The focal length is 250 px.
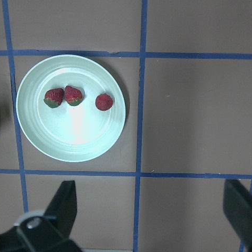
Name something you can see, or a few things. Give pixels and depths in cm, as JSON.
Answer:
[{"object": "plate", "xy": [75, 131], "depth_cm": 48.0}]

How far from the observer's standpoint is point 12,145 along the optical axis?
49.8 centimetres

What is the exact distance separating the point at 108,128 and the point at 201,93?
188 millimetres

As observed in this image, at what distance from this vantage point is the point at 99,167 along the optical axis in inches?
19.87

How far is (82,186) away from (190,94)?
0.944 feet

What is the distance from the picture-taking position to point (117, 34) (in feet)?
1.426

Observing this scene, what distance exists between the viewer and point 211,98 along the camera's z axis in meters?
0.459

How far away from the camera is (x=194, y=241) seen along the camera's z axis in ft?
1.793

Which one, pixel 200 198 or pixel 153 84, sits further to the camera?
pixel 200 198

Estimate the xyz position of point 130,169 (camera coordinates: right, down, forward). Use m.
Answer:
(0.009, 0.089, 0.504)

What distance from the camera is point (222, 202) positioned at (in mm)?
518

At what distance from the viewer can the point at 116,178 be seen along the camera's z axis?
1.674 ft

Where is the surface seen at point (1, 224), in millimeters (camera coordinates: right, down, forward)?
(-275, 217, 550)

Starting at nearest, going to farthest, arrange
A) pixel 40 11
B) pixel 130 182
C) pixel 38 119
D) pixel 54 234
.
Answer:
pixel 54 234
pixel 40 11
pixel 38 119
pixel 130 182

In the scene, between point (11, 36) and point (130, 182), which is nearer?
point (11, 36)

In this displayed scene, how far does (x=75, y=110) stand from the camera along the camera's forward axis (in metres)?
0.471

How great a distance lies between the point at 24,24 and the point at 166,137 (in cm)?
33.3

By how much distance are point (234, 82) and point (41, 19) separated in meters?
0.364
